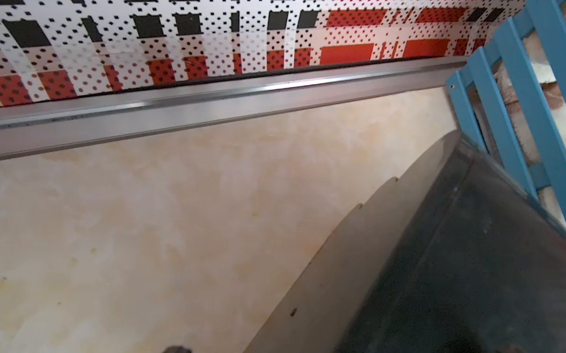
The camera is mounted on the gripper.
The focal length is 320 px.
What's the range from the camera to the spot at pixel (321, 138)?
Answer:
Around 31.5 cm
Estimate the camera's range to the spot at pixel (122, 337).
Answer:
Around 24.2 cm
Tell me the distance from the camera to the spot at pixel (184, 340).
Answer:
Around 24.5 cm
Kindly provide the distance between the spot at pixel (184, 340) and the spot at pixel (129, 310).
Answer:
Around 4.4 cm
